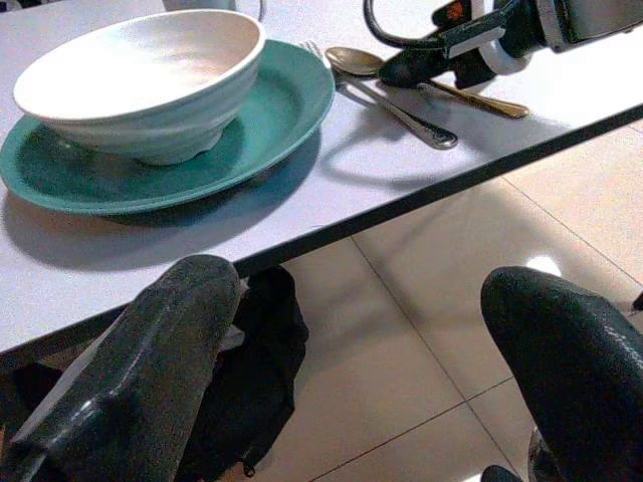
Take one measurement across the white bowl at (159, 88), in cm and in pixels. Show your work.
Physical span: about 12.2 cm
Endpoints: (20, 108), (255, 76)
Span in pixels = sqrt((255 - 20)^2 + (108 - 76)^2) = 237 px
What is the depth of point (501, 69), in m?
0.254
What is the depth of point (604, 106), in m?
0.266
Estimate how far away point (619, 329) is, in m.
0.065
